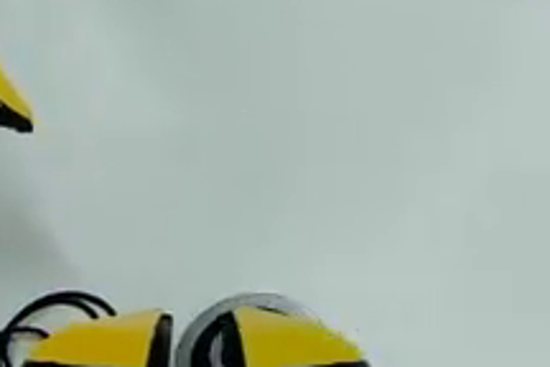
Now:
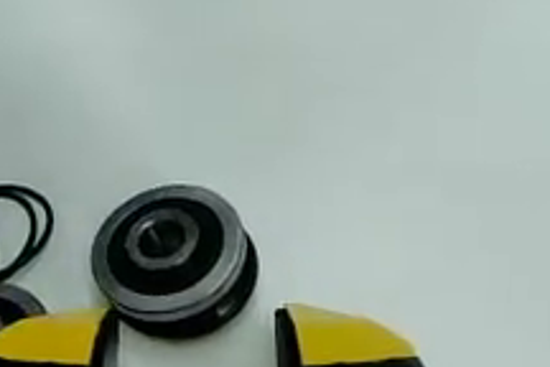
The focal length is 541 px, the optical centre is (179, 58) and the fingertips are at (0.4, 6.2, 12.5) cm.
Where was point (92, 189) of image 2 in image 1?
[140, 281]
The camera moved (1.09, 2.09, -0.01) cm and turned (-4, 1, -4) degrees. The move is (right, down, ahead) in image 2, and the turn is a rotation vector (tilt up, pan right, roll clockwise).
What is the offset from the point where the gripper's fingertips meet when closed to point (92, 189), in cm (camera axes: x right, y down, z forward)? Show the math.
Match in image 1: (140, 281)
Lens distortion: too large to triangulate
Depth ≈ 18.2 cm
Right of the camera ≈ -3.0 cm
Down from the camera ≈ 4.6 cm
Offset = (right, down, depth) - fingertips = (-3.0, 4.6, 18.2) - (0.4, 6.2, 12.5) = (-3.4, -1.6, 5.7) cm
Between the fingers? no
